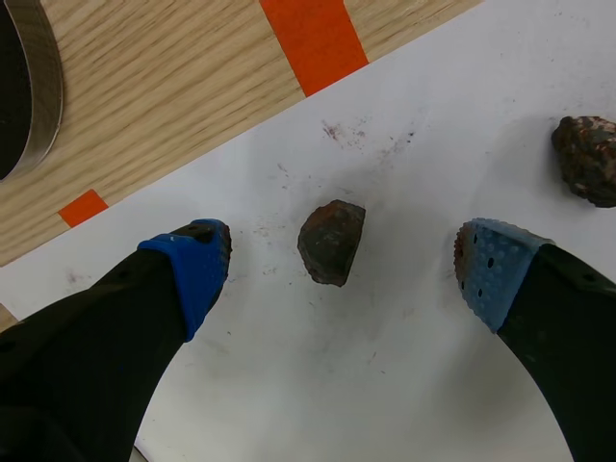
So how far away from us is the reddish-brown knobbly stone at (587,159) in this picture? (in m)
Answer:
approx. 0.093 m
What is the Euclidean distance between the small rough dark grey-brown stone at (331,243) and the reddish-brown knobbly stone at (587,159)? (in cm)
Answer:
approx. 6.9 cm
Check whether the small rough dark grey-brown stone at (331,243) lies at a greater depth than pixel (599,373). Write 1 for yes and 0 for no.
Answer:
1
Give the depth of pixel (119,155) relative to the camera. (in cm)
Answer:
approx. 12.6 cm
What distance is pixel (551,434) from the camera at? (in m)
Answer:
approx. 0.159 m
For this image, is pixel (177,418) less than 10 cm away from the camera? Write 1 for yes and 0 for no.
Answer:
0
